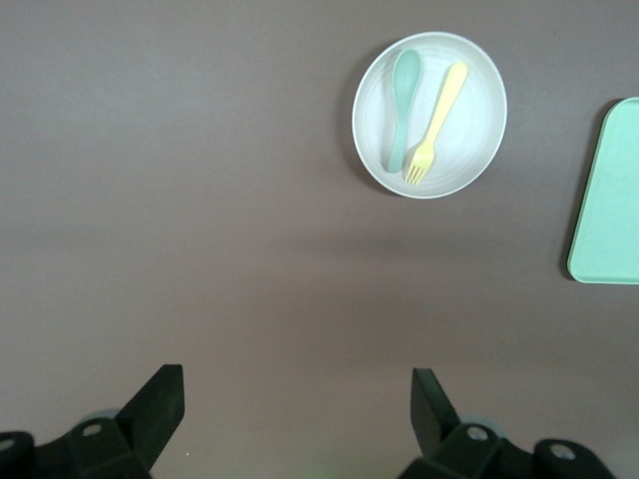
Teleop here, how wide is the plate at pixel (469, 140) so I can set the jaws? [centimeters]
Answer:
roughly 19.8cm
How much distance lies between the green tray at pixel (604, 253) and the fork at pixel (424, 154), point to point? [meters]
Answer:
Around 0.329m.
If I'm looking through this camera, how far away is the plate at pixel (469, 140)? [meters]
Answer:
Looks like 0.513m.
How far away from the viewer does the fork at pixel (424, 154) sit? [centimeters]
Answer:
I'd say 50.5cm.
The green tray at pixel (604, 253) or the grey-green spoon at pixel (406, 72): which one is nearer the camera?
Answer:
Going with the grey-green spoon.
